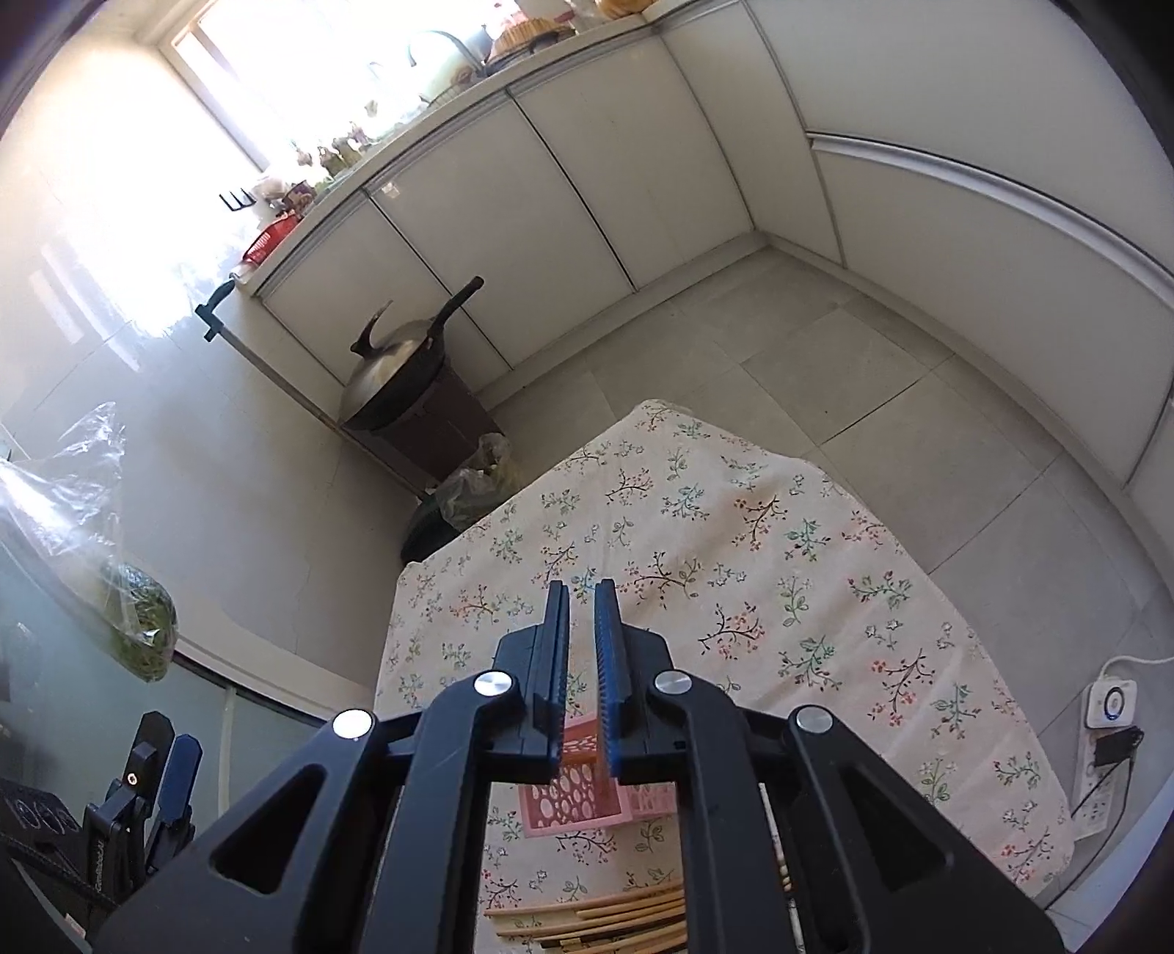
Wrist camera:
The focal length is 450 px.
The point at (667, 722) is 27.9 cm above the table.
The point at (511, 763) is 29.5 cm above the table.
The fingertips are 24.9 cm off the table.
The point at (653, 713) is 27.9 cm above the table.
